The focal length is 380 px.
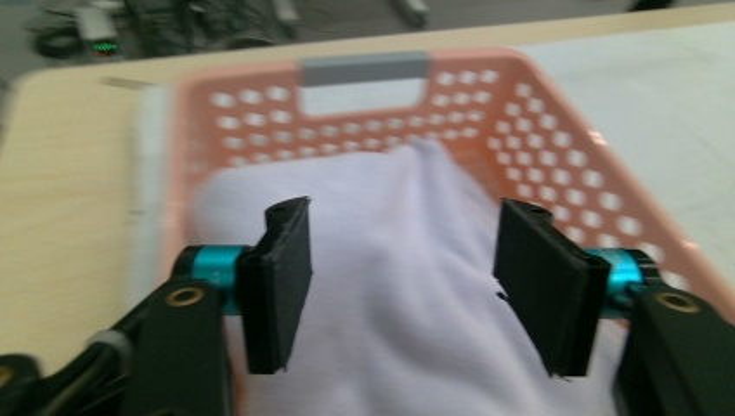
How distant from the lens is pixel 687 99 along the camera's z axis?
37.6 cm

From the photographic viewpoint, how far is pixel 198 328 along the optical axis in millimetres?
59

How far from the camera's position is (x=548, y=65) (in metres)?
0.392

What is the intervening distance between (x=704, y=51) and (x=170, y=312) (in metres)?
0.605

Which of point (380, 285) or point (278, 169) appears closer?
point (380, 285)

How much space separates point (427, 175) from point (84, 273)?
0.239 metres

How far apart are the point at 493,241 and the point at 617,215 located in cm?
7.8

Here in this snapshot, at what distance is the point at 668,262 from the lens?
16.6 cm

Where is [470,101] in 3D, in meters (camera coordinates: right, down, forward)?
(0.070, -0.073, 0.257)

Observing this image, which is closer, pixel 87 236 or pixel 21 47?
pixel 87 236

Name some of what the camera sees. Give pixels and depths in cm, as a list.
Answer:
- towel (408,200): 26.0 cm

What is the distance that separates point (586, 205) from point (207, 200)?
0.729ft

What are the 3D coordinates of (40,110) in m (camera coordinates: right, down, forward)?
(-0.286, -0.086, 0.326)

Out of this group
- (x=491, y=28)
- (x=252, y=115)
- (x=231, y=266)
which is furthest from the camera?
(x=491, y=28)

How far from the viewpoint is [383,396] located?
0.194 m

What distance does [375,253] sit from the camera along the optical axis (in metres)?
0.235

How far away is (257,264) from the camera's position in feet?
0.233

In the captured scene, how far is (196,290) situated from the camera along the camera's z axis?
6.8 centimetres
